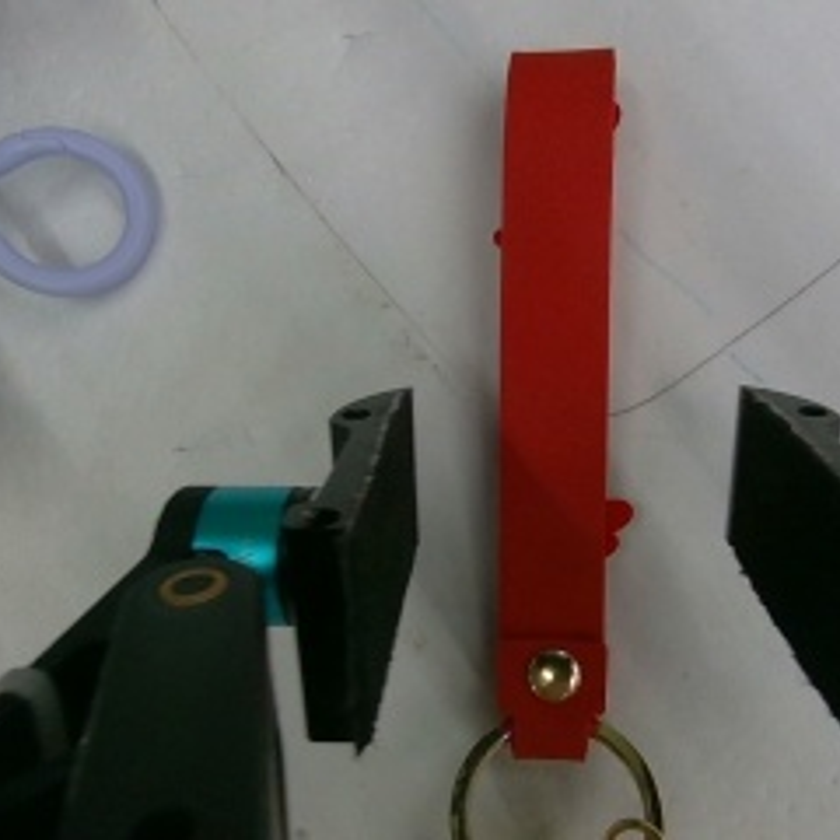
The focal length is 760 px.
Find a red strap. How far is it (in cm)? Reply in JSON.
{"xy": [554, 533], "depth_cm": 11.1}
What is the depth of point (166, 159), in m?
0.129
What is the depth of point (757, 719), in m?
0.116
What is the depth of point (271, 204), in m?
0.127
